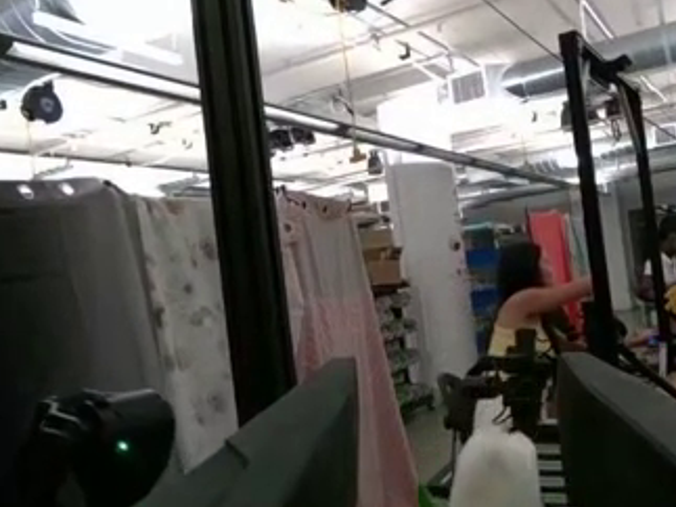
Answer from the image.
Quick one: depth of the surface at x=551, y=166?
Approximately 5615 millimetres.
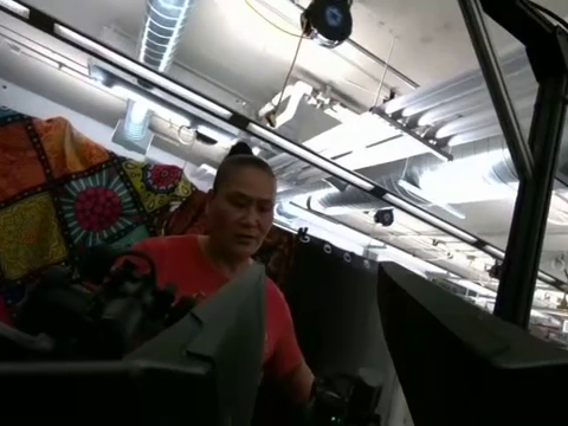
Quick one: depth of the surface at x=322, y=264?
Approximately 2445 millimetres.
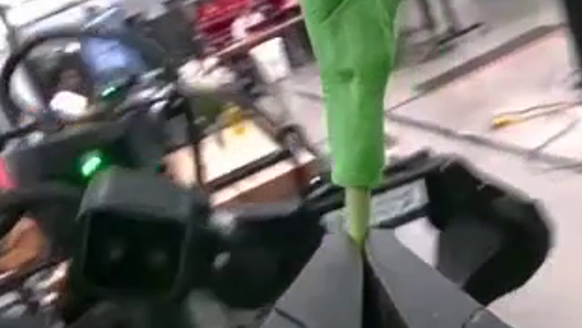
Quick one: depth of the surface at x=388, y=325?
Approximately 81 millimetres.
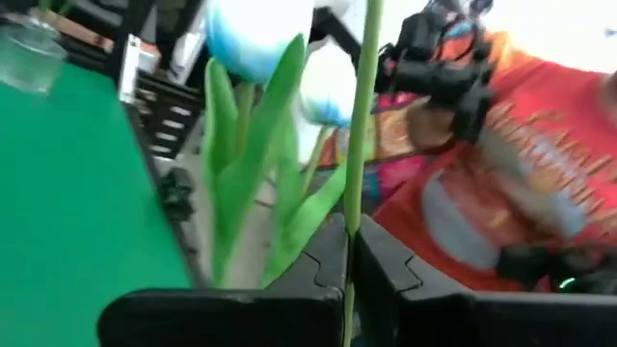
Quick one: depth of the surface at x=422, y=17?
Approximately 520 millimetres.
